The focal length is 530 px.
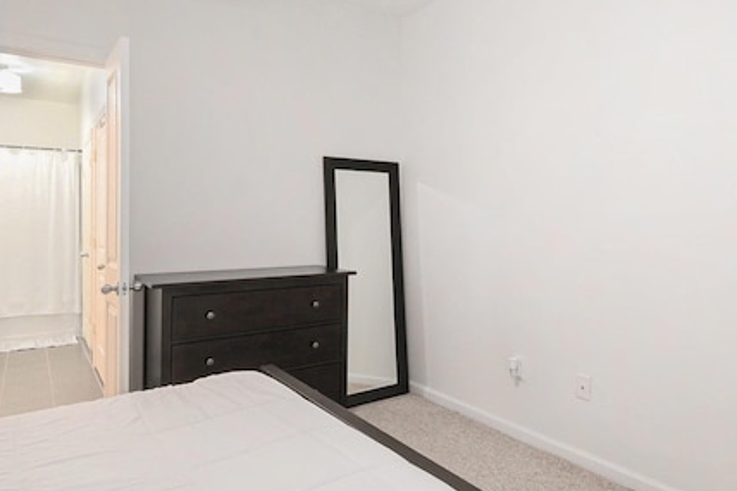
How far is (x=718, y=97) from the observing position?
2.06 m

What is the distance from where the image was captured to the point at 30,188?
19.9 feet

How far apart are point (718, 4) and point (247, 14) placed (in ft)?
8.41

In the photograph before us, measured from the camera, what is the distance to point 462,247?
3.42 metres

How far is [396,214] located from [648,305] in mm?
1959

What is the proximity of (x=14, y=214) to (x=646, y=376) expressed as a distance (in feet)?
20.8

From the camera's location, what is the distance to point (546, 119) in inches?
111

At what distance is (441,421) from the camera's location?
333 centimetres

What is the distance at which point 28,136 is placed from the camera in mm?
6147

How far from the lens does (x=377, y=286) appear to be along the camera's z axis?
150 inches

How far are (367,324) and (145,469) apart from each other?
259cm

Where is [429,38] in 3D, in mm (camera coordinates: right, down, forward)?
(440, -1451, 3685)

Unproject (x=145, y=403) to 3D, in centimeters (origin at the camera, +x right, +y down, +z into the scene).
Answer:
(-67, 48, 165)

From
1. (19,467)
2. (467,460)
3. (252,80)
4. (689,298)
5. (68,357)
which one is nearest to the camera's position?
(19,467)

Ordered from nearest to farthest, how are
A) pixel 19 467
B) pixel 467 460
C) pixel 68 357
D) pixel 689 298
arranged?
pixel 19 467
pixel 689 298
pixel 467 460
pixel 68 357

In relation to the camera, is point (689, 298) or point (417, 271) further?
point (417, 271)

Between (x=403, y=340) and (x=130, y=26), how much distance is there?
8.57 feet

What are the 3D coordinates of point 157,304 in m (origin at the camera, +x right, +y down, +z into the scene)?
(-1.02, 0.29, 2.67)

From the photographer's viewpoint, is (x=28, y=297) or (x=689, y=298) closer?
(x=689, y=298)

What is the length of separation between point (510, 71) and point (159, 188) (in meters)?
2.13

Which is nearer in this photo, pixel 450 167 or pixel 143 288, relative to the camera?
pixel 143 288

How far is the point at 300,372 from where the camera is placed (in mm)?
3033

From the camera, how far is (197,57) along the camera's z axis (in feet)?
10.4
